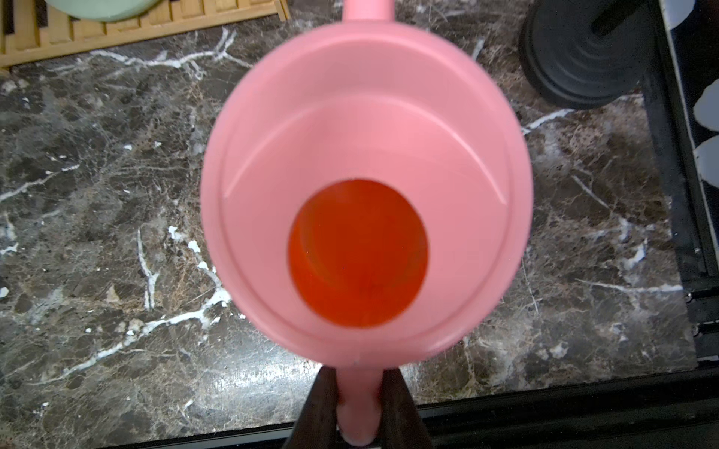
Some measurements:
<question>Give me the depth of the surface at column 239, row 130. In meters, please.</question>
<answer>0.067 m</answer>
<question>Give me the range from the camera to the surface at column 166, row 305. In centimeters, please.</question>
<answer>23.1 cm</answer>
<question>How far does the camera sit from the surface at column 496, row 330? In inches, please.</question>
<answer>8.8 in</answer>
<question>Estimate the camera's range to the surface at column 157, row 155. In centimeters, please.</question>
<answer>24.0 cm</answer>
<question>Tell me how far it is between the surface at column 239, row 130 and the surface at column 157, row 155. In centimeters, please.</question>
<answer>23.9 cm</answer>
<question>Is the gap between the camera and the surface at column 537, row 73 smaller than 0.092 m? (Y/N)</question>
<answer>N</answer>
